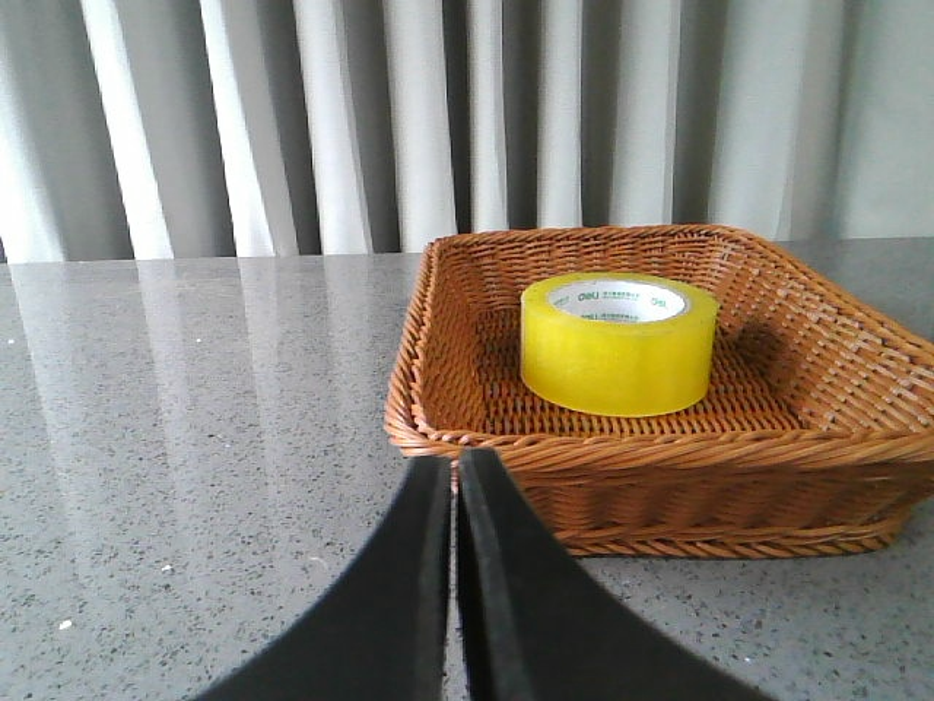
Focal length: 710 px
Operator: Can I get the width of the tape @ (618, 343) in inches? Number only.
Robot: 4
